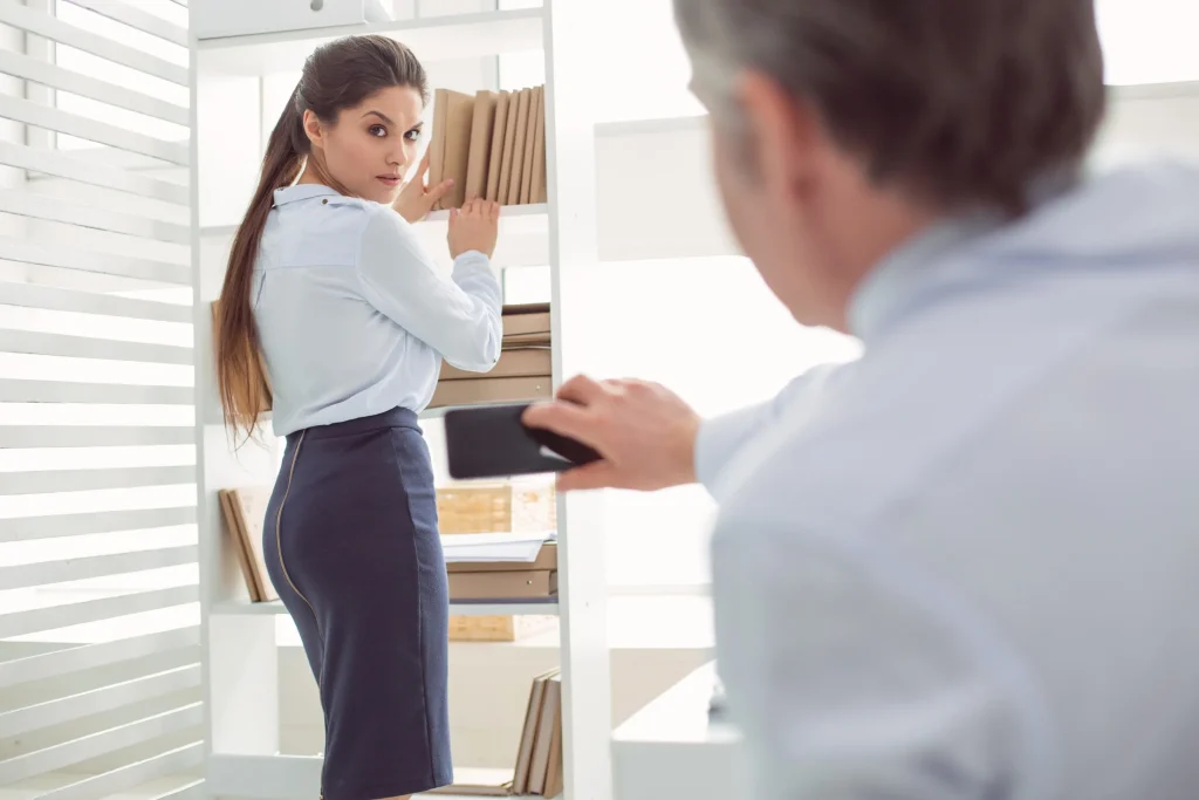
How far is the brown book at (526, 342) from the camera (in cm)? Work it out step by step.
Edges: (502, 342), (550, 339)
True size: about 9.5 cm
Size in the image = sqrt((550 - 502)^2 + (342 - 339)^2) = 48 px
Focal length: about 1190 px
Depth = focal length * true size / size in the image = 1190 * 9.5 / 48 = 235.5 cm
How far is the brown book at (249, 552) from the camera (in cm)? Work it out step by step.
Edges: (244, 488), (252, 602)
True size: about 23.4 cm
Size in the image = sqrt((252 - 244)^2 + (602 - 488)^2) = 114 px
Depth = focal length * true size / size in the image = 1190 * 23.4 / 114 = 244.3 cm
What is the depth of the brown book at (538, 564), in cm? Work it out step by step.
Edges: (447, 562), (557, 560)
True size: about 20.8 cm
Size in the image = sqrt((557 - 447)^2 + (562 - 560)^2) = 110 px
Depth = focal length * true size / size in the image = 1190 * 20.8 / 110 = 225.0 cm
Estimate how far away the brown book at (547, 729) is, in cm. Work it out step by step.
Edges: (550, 677), (550, 797)
True size: about 22.8 cm
Size in the image = 797 - 677 = 120 px
Depth = focal length * true size / size in the image = 1190 * 22.8 / 120 = 226.1 cm
